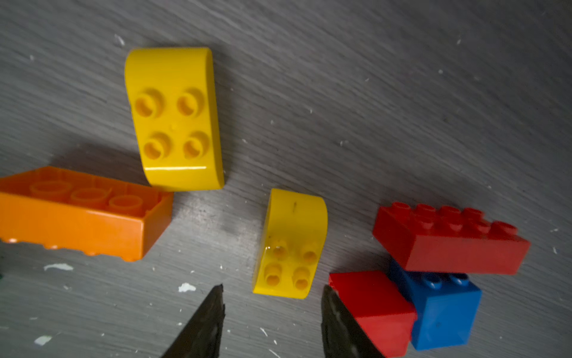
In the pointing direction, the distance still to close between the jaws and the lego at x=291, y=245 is 2 centimeters.
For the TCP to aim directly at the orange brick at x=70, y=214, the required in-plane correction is 8 centimeters left and 4 centimeters up.
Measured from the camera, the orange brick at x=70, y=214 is 8 centimeters away.
